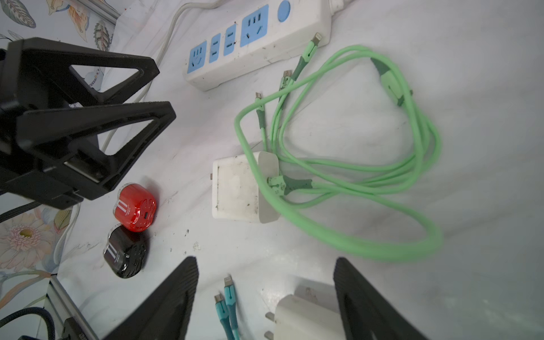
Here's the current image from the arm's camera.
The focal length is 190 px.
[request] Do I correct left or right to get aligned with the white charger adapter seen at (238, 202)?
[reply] left
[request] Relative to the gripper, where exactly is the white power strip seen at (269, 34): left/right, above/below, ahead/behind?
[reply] right: 0.2 cm, up: 10.9 cm, forward: 15.2 cm
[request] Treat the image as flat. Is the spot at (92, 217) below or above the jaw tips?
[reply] above
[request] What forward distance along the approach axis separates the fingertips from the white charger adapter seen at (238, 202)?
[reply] about 6.3 cm
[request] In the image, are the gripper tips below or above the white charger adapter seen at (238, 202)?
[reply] below
